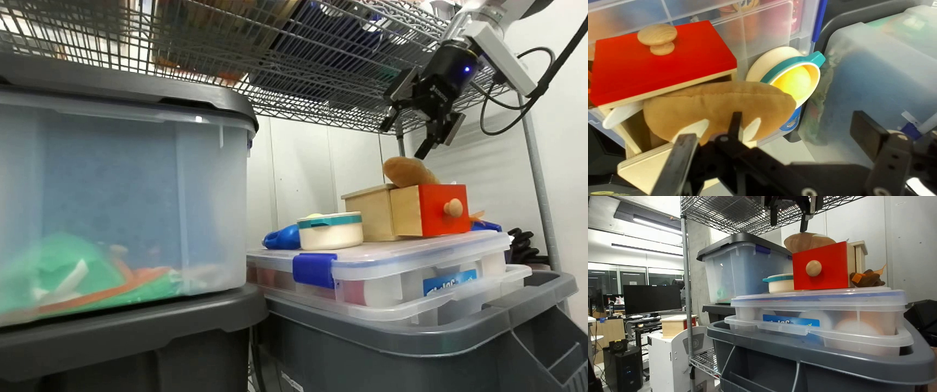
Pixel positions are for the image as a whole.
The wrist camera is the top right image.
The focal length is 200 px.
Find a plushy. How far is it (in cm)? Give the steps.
Pixel: (719, 104)
Edges: (644, 118), (795, 106)
Apparent size = sqrt((795 - 644)**2 + (118 - 106)**2) = 151 px
Physical size ~ 12.9 cm
Distance from the camera = focal length * physical size / apparent size = 200 * 12.9 / 151 = 17.1 cm
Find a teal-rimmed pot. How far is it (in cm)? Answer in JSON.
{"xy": [776, 65], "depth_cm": 30.8}
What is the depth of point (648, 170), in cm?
20.8
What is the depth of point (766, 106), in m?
0.167
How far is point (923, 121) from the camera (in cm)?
32.7
